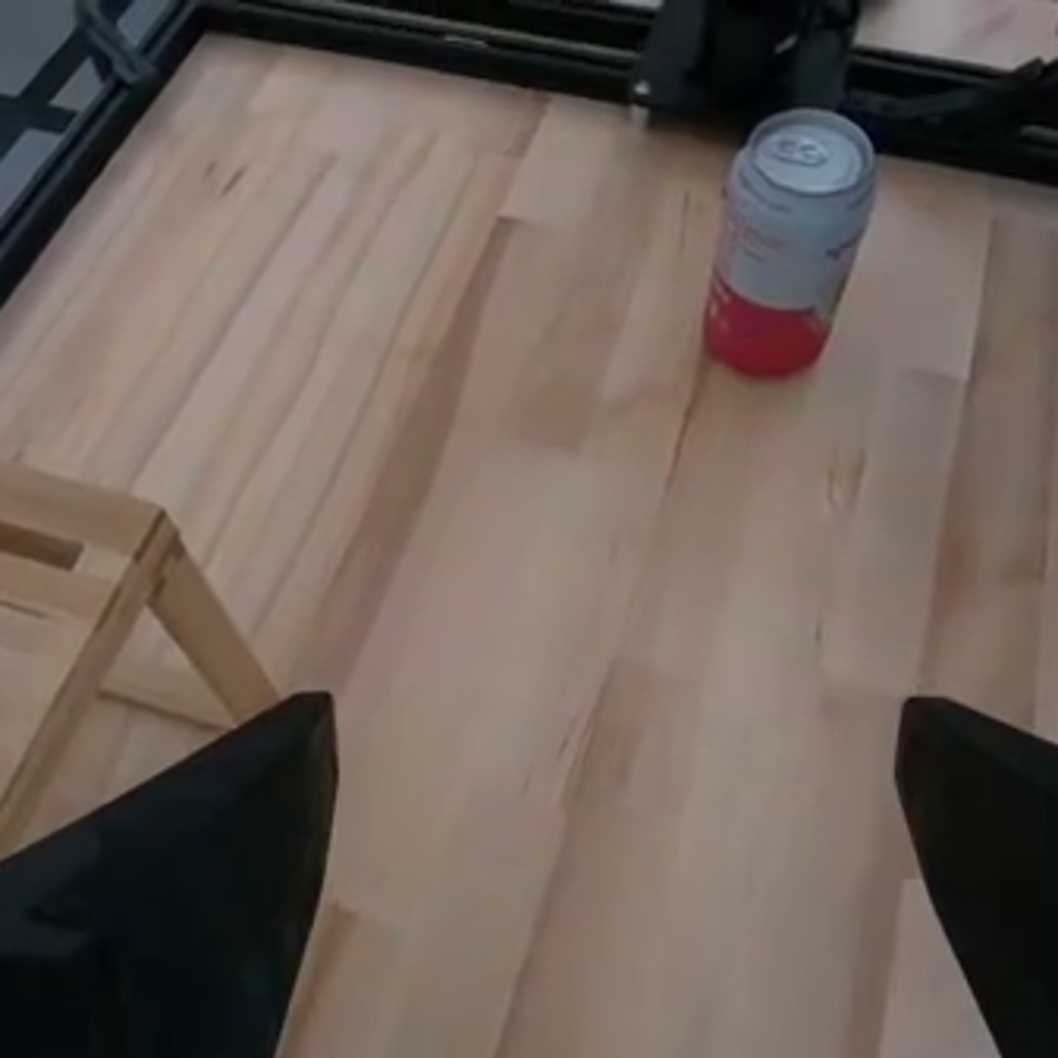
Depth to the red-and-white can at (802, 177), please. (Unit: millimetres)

Estimated at 443 mm.

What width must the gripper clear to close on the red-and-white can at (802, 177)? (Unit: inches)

2.4 in wide.

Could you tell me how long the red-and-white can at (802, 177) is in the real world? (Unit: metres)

I'd say 0.127 m.

